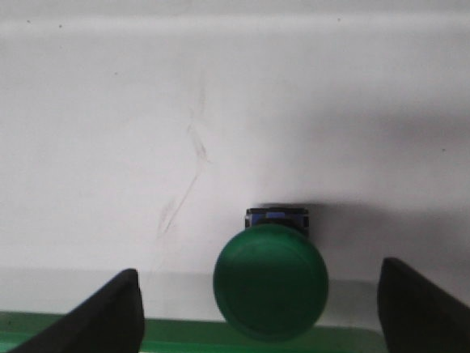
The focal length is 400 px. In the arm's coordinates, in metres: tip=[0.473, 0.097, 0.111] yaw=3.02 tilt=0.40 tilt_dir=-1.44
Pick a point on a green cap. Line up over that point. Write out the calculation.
Green cap: pixel (272, 280)
Spot straight below the gripper: (271, 282)
Error right in the image: about 0.000 m
Error up in the image: about 0.000 m
Image right, in the arm's axes = (cos(yaw), sin(yaw)) = (cos(3.02), sin(3.02)) = (-0.993, 0.121)
Image up, in the arm's axes = (-sin(yaw), cos(yaw)) = (-0.121, -0.993)
Move = error right * image right + error up * image up = 0.000 * (-0.993, 0.121) + 0.000 * (-0.121, -0.993) = (0.000, 0.000) m
New position = tip + move = (0.473, 0.097) + (0.000, 0.000) = (0.473, 0.097) m
Length of the move = sqrt(0.000^2 + 0.000^2) = 0.000 m
Lined up already (within 0.02 m)? 0.000 < 0.02, so yes
